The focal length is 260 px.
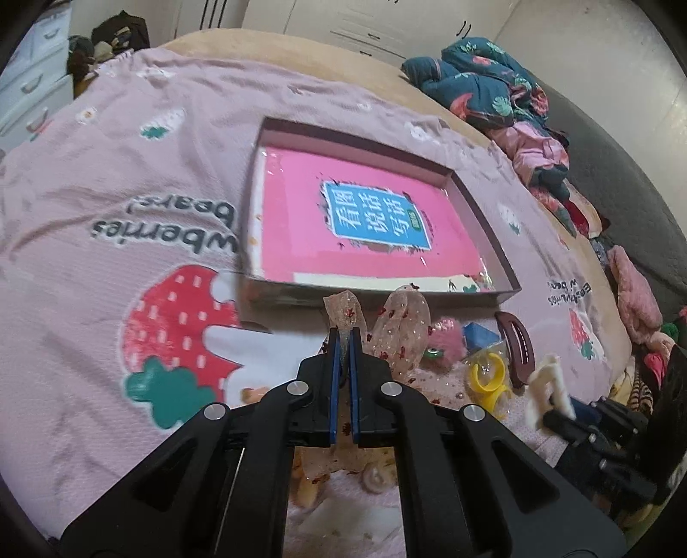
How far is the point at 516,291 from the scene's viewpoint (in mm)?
262

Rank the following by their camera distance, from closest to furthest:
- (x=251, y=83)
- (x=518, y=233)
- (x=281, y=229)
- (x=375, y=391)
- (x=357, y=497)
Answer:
(x=375, y=391) < (x=357, y=497) < (x=281, y=229) < (x=251, y=83) < (x=518, y=233)

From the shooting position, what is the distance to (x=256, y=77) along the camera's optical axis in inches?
14.99

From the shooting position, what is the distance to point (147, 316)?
14.1 centimetres

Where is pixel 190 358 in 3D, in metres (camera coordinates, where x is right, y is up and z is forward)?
(-0.096, -0.053, 0.140)

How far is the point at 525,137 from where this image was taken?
2.574 feet

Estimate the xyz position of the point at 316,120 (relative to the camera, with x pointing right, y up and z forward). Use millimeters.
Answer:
(-40, 230, 349)

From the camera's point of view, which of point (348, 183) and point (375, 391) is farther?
point (348, 183)

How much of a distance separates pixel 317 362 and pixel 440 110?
3.690ft

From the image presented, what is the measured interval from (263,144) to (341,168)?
0.338 feet

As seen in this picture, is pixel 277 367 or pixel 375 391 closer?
pixel 375 391

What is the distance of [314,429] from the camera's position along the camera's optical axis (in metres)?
0.06

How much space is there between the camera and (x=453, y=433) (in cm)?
6.2

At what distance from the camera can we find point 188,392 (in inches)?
5.03

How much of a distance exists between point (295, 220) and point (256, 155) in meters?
0.08

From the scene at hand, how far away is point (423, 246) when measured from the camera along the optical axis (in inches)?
11.48

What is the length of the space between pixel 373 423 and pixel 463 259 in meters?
0.29

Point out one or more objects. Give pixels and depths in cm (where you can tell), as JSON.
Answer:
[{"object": "clear bag", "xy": [487, 378]}, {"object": "small blue block", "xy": [478, 335], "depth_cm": 21.6}, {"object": "sheer ribbon bow", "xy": [399, 326], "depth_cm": 13.8}, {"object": "pink fluffy hair tie", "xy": [446, 339]}]
